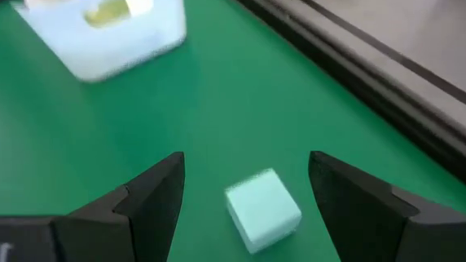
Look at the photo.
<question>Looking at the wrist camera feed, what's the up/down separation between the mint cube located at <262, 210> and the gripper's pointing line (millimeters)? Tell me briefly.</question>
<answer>40 millimetres down in the wrist view.</answer>
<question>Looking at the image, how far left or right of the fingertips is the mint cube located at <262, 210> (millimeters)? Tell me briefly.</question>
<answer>I'd say 12 millimetres to the right.</answer>
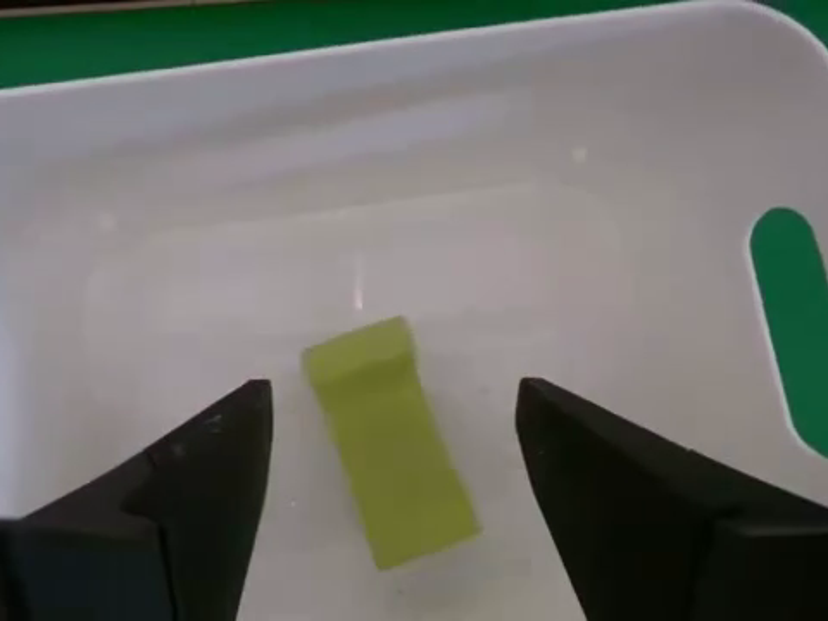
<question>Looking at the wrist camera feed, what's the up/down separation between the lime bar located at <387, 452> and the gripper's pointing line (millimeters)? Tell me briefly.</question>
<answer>37 millimetres down in the wrist view.</answer>
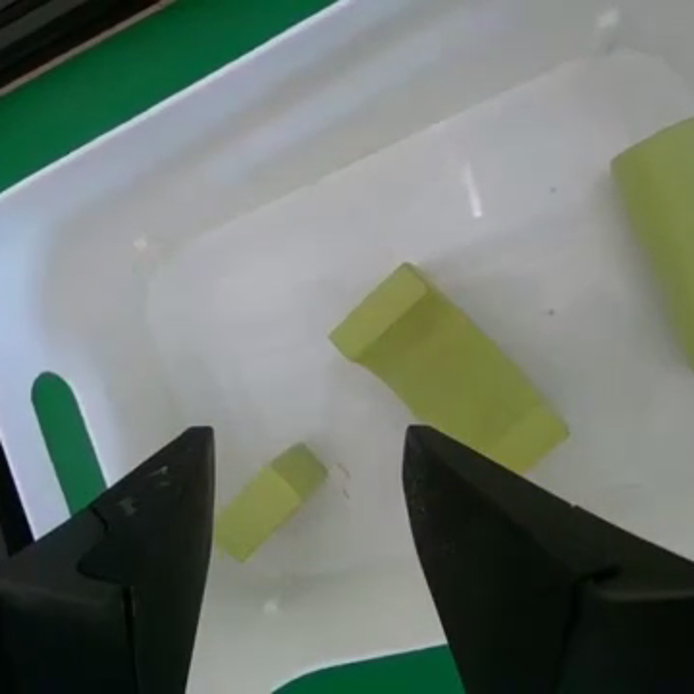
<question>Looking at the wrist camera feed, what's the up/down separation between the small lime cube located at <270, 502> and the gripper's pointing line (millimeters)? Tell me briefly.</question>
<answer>51 millimetres down in the wrist view.</answer>
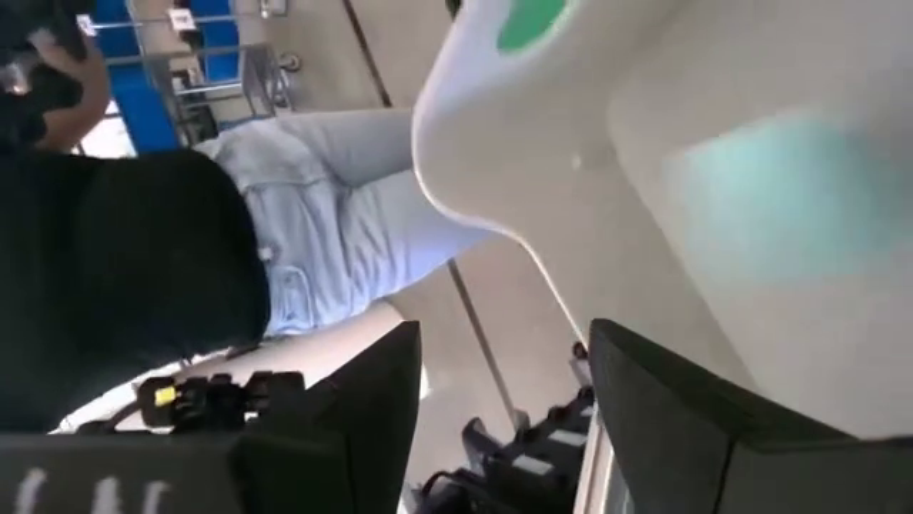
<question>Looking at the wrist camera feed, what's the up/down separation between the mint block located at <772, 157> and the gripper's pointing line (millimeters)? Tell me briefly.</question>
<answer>36 millimetres up in the wrist view.</answer>
